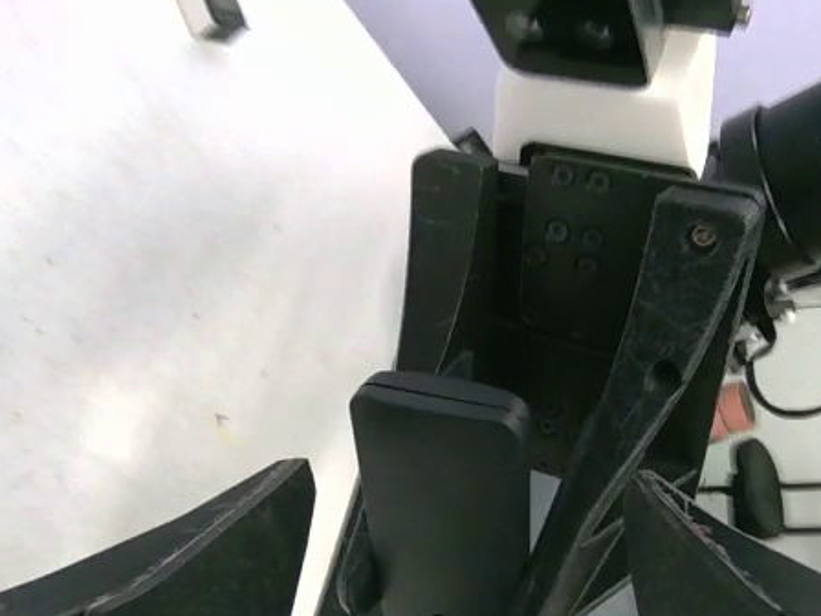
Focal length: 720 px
The lateral offset of the stiff remote control from the gripper fingertips is 0.005 metres left.
In this image, the depth of the stiff remote control is roughly 0.149 metres.
